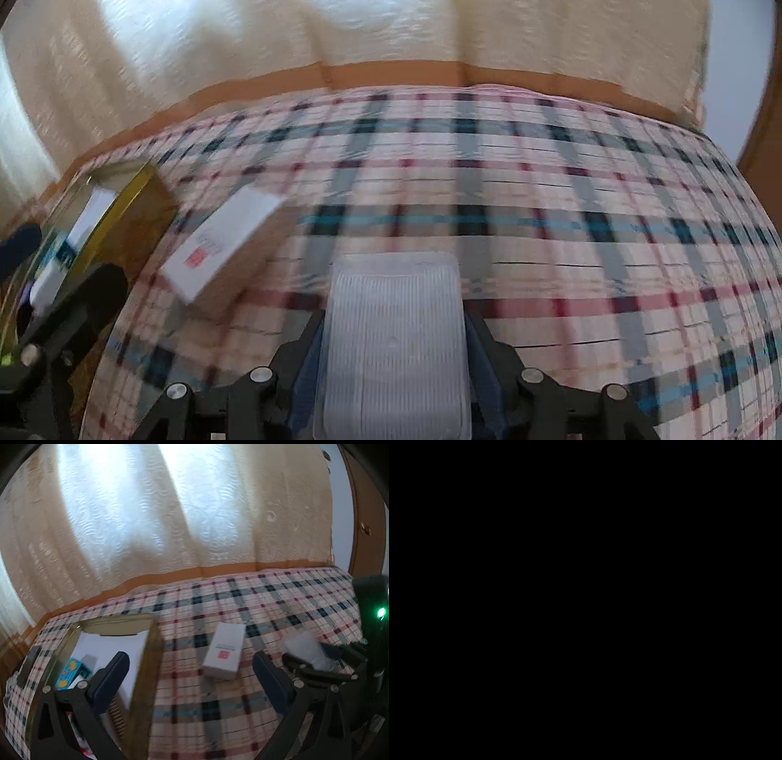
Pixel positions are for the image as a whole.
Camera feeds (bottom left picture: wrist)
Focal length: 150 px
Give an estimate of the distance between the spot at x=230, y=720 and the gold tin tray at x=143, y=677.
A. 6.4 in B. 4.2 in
B
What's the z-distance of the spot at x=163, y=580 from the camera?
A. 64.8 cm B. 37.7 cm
B
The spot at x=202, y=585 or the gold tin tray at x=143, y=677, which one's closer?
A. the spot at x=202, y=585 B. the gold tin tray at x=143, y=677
B
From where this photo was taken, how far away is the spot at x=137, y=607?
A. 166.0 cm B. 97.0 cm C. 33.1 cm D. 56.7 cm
C
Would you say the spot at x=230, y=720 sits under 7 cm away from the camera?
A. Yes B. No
B
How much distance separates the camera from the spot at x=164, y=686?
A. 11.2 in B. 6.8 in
B
